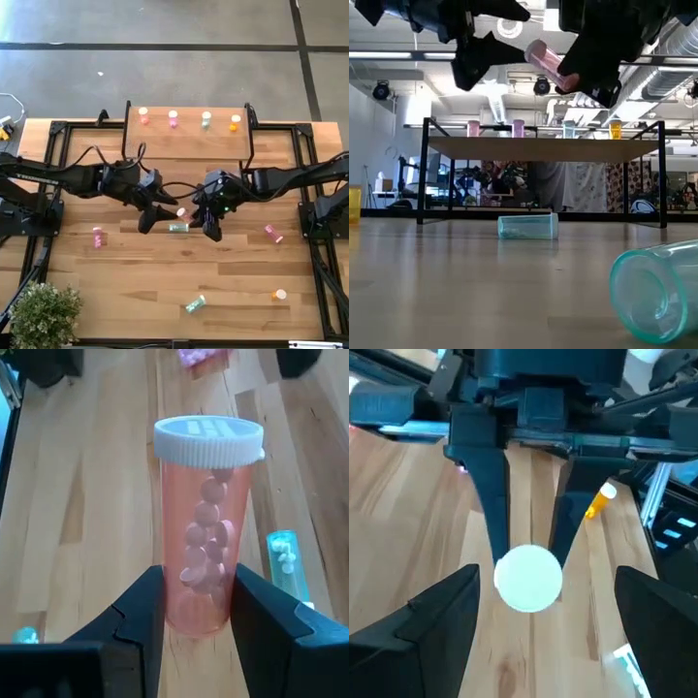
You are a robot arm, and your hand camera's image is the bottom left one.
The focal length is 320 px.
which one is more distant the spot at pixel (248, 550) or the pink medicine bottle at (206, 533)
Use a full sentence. Between the spot at pixel (248, 550) and the pink medicine bottle at (206, 533), the object deeper in the scene is the spot at pixel (248, 550).
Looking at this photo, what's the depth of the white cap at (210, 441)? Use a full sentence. The depth at the white cap at (210, 441) is 0.071 m.
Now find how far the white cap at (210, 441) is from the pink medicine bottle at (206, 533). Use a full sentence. The real-world distance between the pink medicine bottle at (206, 533) and the white cap at (210, 441) is approximately 0.025 m.
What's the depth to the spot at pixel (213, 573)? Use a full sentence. From the lens, the spot at pixel (213, 573) is about 0.089 m away.
